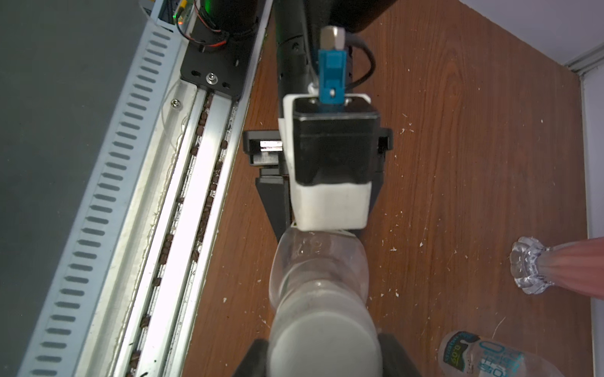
**Question:** The spot at pixel (464, 364): less than 8.1 inches from camera? Write 1 for yes and 0 for no.
**Answer:** 0

**Question:** I need to know: is the white cap at (325, 370) over 6 inches from the camera? Write 1 for yes and 0 for no.
**Answer:** 0

**Question:** What's the camera's distance to the spot at pixel (275, 143)?
**Answer:** ~7.3 inches

**Question:** need distance the white cap at (325, 370) to the spot at pixel (464, 364)
**Answer:** ~12.9 inches

**Question:** How much distance lies between the spot at pixel (179, 233) and the spot at pixel (343, 175), point to point?
**Answer:** ~9.9 inches

**Question:** Does the spot at pixel (179, 233) or the spot at pixel (339, 158) sit farther from the camera?
**Answer:** the spot at pixel (179, 233)

**Question:** In terms of depth, which comes first from the camera: the spot at pixel (343, 175) or the spot at pixel (576, 358)?
**Answer:** the spot at pixel (343, 175)

